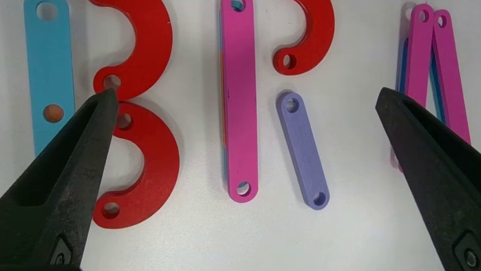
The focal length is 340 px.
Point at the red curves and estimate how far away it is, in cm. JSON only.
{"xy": [152, 137], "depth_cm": 19.1}
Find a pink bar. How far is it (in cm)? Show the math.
Pixel: (238, 94)
Endpoints: (222, 96), (256, 95)
Size in pixels = √((256 − 222)² + (96 − 95)²) = 34 px
Physical size ≈ 2.1 cm
Distance = focal length × physical size / size in pixels = 340 × 2.1 / 34 = 21.0 cm
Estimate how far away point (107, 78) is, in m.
0.183
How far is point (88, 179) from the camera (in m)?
0.092
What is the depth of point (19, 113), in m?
0.173
